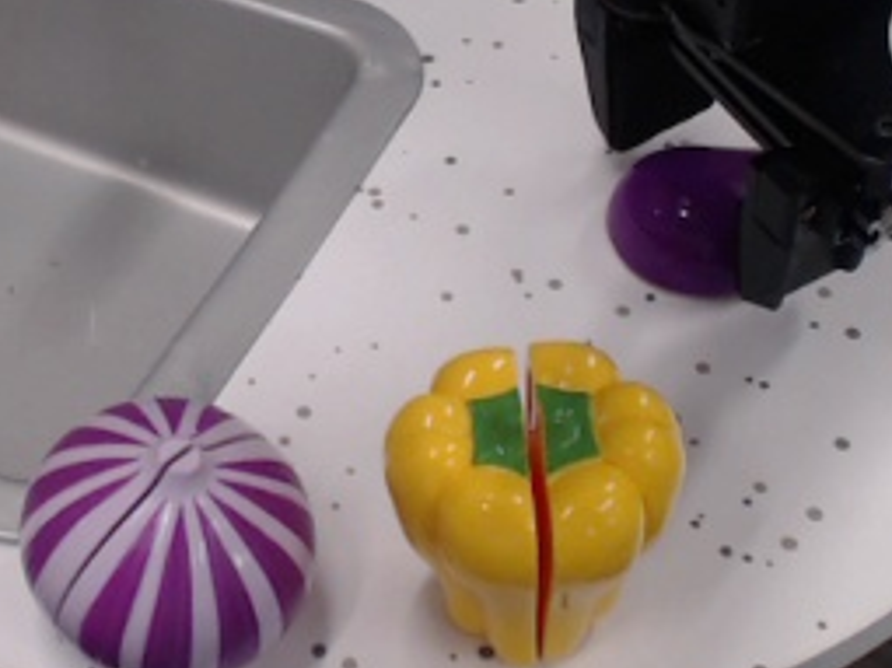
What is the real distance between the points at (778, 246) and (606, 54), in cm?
6.3
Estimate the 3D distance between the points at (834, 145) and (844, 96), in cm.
1.1
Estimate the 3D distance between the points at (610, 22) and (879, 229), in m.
0.08
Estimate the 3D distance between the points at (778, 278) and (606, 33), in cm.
6.5
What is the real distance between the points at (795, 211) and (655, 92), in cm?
7.3
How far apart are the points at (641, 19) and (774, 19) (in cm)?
5.1
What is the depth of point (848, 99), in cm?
40.5
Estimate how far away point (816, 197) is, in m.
0.42
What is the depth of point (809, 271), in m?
0.45
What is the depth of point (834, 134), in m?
0.40
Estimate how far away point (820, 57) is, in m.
0.41
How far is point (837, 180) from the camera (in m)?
0.41
